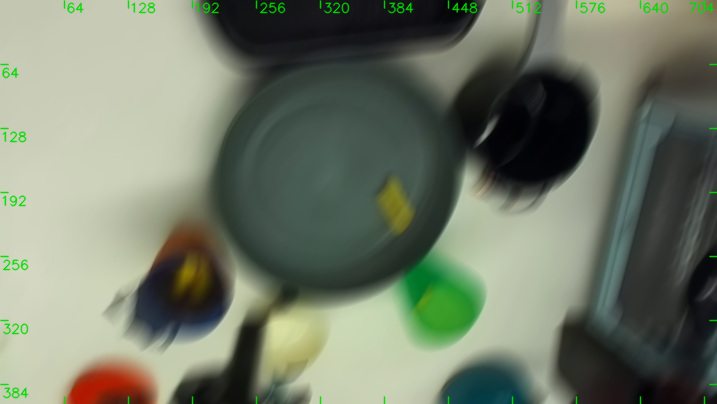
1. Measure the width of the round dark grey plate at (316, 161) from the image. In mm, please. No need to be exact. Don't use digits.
Two hundred forty-six millimetres
